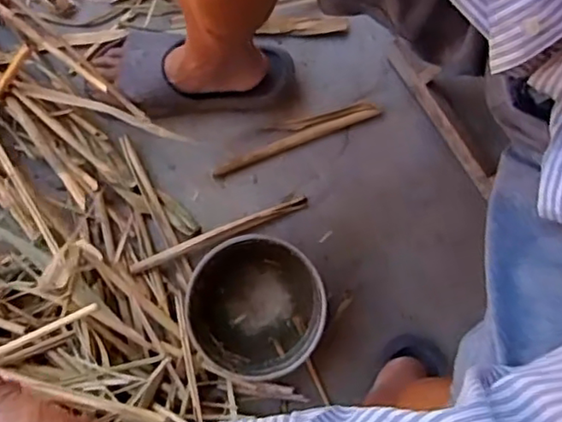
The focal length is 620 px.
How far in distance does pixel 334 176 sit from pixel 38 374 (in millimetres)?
432

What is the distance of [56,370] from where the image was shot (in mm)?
750

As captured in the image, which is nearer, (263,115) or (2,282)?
(2,282)

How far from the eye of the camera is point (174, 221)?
810 millimetres

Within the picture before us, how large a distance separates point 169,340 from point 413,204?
35.9 cm

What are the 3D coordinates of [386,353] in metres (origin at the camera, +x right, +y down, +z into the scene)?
(0.132, 0.175, 0.807)

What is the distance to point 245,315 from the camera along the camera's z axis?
786 mm

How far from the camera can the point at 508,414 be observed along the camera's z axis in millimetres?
304

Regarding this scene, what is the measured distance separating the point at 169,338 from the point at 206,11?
0.432 m

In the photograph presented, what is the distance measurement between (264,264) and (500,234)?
0.372 metres

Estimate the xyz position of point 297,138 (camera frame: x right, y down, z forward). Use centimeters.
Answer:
(2.2, -9.9, 82.5)

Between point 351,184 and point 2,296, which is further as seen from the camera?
point 351,184

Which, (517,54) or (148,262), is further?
(148,262)

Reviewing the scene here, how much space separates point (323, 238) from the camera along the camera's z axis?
2.693 ft

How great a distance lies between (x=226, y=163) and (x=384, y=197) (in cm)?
21.5

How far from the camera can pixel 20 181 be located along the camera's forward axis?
29.05 inches

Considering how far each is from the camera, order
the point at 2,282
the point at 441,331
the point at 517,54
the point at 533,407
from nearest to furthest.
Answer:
the point at 533,407, the point at 517,54, the point at 2,282, the point at 441,331

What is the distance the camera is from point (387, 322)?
2.689 ft

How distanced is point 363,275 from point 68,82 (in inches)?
18.23

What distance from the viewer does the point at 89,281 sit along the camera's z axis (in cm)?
76.0

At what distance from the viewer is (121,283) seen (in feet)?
2.579

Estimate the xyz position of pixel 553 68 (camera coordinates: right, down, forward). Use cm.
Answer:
(16.2, -8.5, 36.3)

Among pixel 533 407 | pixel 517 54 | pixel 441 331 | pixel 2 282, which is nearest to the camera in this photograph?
pixel 533 407
